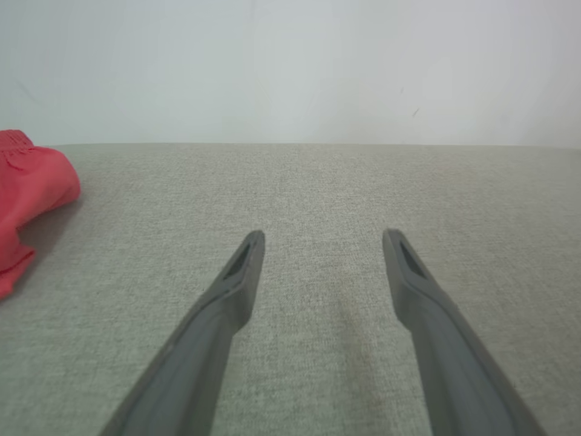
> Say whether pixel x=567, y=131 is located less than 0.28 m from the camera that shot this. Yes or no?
no
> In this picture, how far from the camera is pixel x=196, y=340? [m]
approx. 0.069 m
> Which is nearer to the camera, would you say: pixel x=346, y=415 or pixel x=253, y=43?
pixel x=346, y=415
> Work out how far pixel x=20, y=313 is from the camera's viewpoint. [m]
approx. 0.145 m
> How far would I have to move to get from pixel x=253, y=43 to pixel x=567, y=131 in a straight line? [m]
approx. 0.610 m
